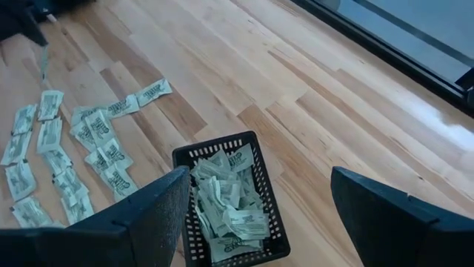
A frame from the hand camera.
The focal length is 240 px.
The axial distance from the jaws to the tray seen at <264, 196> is 156 mm.
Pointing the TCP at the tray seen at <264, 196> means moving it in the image down.
